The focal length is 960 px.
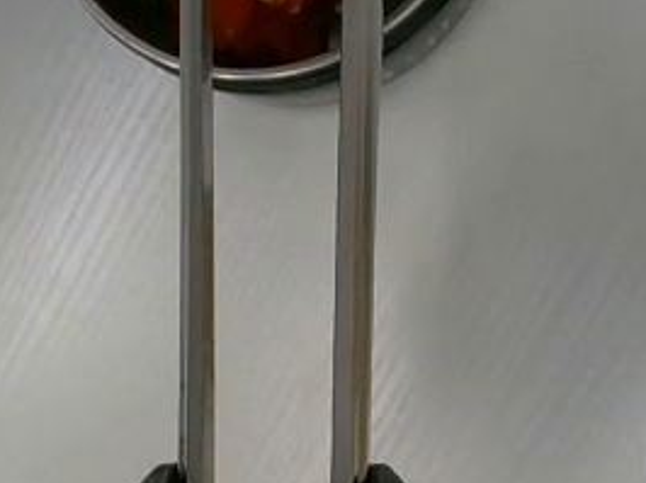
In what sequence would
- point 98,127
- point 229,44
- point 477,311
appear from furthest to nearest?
point 98,127 → point 477,311 → point 229,44

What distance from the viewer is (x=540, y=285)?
0.29 meters

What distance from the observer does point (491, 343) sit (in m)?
0.29

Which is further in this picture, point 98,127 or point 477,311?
point 98,127

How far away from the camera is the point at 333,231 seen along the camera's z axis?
0.983 ft

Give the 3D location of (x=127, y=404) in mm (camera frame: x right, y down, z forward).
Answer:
(-66, 55, 314)

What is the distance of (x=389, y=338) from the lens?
29.7 cm

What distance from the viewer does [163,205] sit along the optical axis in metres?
0.31

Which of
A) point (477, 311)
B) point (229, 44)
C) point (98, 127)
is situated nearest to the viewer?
point (229, 44)

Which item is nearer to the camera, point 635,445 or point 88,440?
point 635,445

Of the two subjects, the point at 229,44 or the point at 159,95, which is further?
the point at 159,95

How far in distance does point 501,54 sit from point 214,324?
121 mm

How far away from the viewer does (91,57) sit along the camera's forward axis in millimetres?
314

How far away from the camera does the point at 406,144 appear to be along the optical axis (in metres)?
0.30

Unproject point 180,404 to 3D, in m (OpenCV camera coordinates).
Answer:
(-0.047, 0.053, 0.307)

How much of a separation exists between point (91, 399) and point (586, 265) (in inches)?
6.54

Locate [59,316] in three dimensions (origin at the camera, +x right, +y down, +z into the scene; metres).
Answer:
(-0.089, 0.025, 0.318)

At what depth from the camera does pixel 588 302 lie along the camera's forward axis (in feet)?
0.94

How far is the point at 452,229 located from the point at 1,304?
0.15 metres

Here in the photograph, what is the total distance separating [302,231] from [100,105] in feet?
0.26

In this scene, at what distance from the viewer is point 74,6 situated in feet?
1.03

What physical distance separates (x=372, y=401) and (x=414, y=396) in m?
0.01

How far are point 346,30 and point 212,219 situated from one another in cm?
10.3
